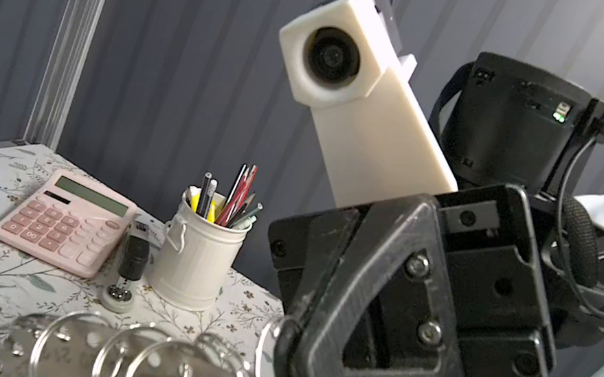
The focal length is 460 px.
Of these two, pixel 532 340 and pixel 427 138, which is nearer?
pixel 532 340

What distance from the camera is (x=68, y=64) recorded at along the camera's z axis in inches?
29.65

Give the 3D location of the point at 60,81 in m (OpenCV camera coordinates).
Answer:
(-0.407, -0.169, 0.759)

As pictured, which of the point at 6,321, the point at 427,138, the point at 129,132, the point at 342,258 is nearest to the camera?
the point at 342,258

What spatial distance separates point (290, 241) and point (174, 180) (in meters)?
0.61

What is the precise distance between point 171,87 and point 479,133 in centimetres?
60.3

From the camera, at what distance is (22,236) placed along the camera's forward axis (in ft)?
1.67

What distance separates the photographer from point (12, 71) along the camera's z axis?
0.68 metres

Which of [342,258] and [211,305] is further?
[211,305]

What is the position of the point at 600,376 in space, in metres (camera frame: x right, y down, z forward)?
(0.253, 0.150, 0.408)

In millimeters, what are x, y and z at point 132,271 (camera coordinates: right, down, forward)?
(-187, 85, 499)

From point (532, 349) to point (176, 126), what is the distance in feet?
2.21

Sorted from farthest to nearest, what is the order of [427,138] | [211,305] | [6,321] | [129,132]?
[129,132] → [211,305] → [6,321] → [427,138]

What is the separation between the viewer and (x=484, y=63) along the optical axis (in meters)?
0.25

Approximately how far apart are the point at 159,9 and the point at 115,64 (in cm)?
11.5

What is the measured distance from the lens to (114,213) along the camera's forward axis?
614mm

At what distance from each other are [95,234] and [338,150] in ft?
1.53

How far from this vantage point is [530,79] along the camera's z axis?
22.8cm

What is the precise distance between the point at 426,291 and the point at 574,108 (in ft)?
0.43

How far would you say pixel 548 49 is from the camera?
635mm

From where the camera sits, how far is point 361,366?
0.544ft

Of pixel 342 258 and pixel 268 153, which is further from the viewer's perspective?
pixel 268 153

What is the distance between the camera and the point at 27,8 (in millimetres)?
650
